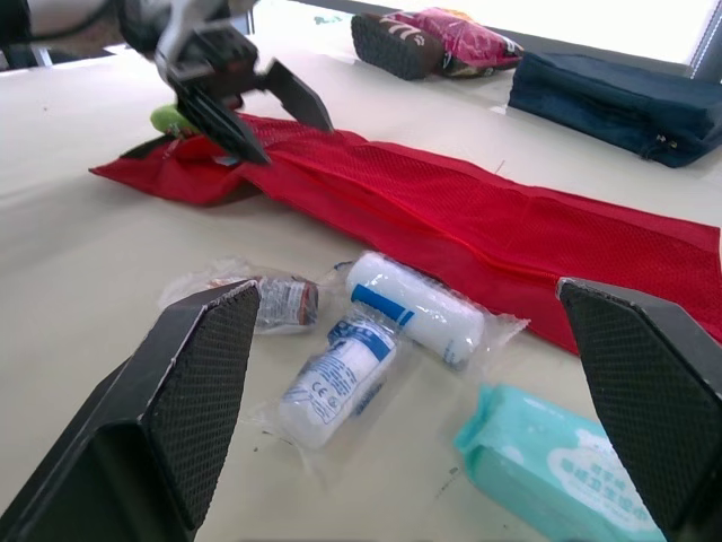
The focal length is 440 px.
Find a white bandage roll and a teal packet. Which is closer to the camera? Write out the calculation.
White bandage roll: at (440, 321), depth ≈ 23.9 cm
Teal packet: at (545, 462), depth ≈ 17.4 cm
Depths: 17.4 < 23.9
Closer to the camera: teal packet
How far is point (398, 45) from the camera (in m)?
0.60
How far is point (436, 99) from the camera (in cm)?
57.3
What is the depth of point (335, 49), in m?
0.75
